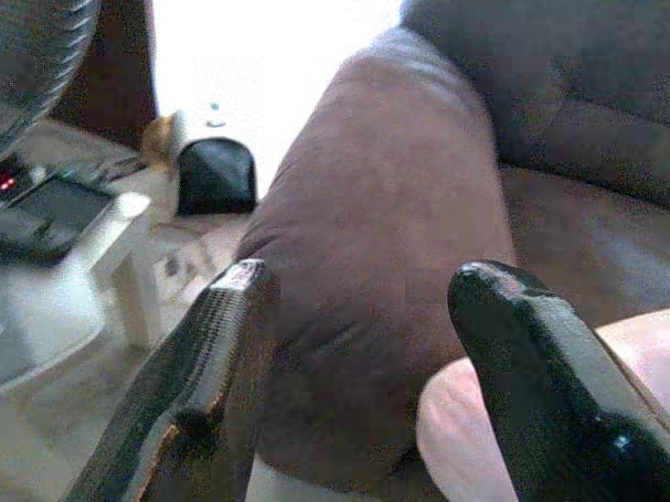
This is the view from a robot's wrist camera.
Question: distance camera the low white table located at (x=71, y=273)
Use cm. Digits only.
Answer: 48.1

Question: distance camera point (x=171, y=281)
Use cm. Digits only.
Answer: 93.9

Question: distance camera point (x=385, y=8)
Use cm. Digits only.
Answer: 71.2

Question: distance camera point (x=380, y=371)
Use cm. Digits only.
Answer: 30.9

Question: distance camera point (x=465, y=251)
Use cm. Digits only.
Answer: 38.1

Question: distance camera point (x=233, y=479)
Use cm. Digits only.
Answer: 7.0

